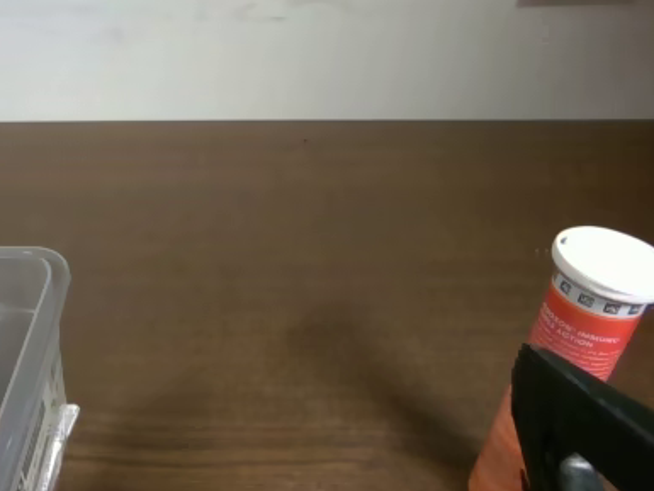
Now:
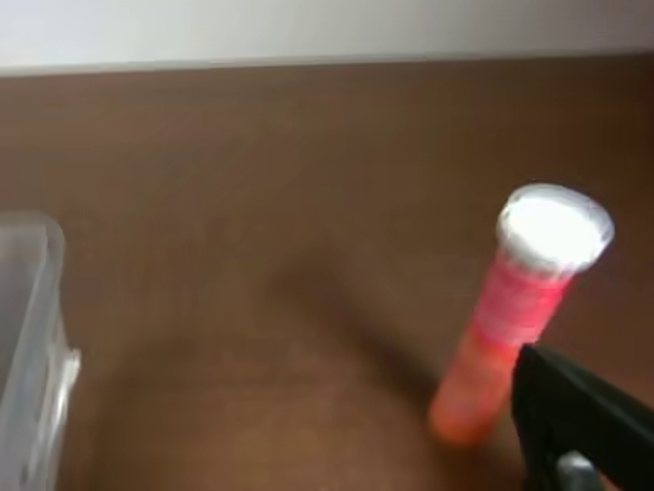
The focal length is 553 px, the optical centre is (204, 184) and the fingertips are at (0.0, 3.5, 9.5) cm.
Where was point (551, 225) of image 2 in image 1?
[614, 257]
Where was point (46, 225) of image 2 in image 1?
[50, 257]
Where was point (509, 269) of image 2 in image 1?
[568, 300]
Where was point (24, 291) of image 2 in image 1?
[22, 328]
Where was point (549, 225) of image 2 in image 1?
[612, 257]
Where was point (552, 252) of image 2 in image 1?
[618, 284]
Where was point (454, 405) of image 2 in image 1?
[495, 478]
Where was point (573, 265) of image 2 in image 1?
[642, 300]
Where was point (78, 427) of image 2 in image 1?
[73, 485]
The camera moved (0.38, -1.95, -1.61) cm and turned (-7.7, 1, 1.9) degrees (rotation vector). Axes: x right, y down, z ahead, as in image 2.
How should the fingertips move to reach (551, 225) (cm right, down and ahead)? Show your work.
In image 1: (614, 257)
Lens distortion: small
Corrected for the turn = (614, 257) rotated by (7.7, -1, -1.9) degrees = (597, 169)
Shift in y = 169 - 225 = -56 px
Pixels from centre = 169 - 184 = -15 px
Depth = (focal length * move down - pixels from centre * move ahead) / shift = (553 * (-1.95) - (-15) * (-1.61)) / (-56) = (-1078.35 - 24.15) / (-56) = -1102.5 / (-56) = 19.7 cm
Right of the camera = (x - centre x) * depth / focal length = (551 - 204) * 19.7 / 553 = 12.4 cm
Down from the camera = (y - centre y) * depth / focal length = (225 - 184) * 19.7 / 553 = 1.5 cm
Offset = (right, down, depth) - fingertips = (12.4, 1.5, 19.7) - (0.0, 3.5, 9.5) = (12.4, -2.0, 10.2) cm
Between the fingers? no
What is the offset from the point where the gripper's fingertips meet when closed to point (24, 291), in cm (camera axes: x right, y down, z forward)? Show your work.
In image 1: (22, 328)
Lens distortion: small
Corrected for the turn = (22, 328) rotated by (7.7, -1, -1.9) degrees = (20, 257)
Shift in y = 257 - 291 = -34 px
Pixels from centre = 257 - 184 = 73 px
Depth = (focal length * move down - pixels from centre * move ahead) / shift = (553 * (-1.95) - 73 * (-1.61)) / (-34) = (-1078.35 - (-117.53)) / (-34) = -960.82 / (-34) = 28.3 cm
Right of the camera = (x - centre x) * depth / focal length = (24 - 204) * 28.3 / 553 = -9.2 cm
Down from the camera = (y - centre y) * depth / focal length = (291 - 184) * 28.3 / 553 = 5.5 cm
Offset = (right, down, depth) - fingertips = (-9.2, 5.5, 28.3) - (0.0, 3.5, 9.5) = (-9.2, 2.0, 18.8) cm
Between the fingers? no
